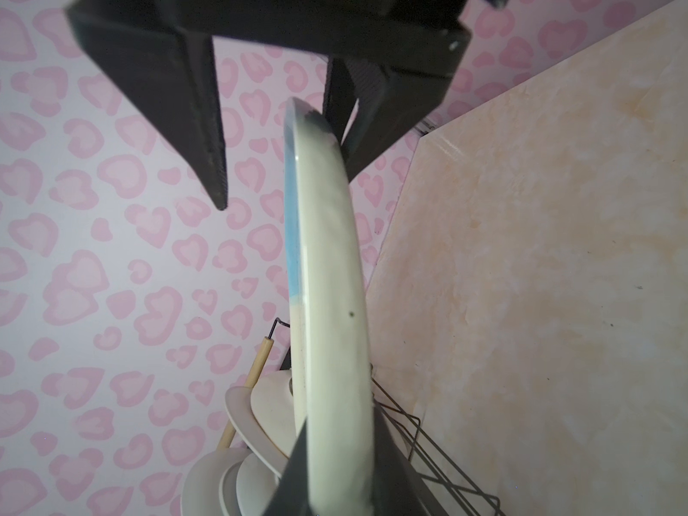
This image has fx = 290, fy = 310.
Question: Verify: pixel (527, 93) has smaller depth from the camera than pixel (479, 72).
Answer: Yes.

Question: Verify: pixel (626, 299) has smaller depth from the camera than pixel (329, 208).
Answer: No.

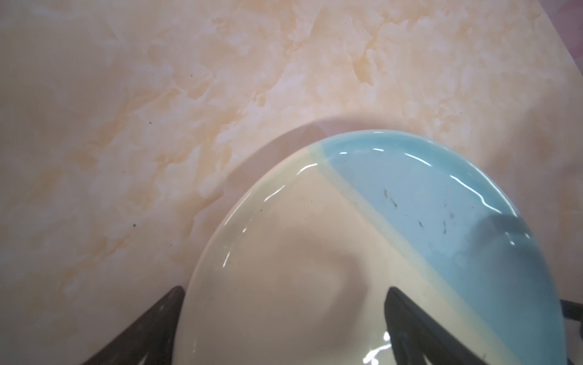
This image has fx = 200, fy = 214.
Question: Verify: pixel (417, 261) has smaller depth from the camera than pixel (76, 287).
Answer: No.

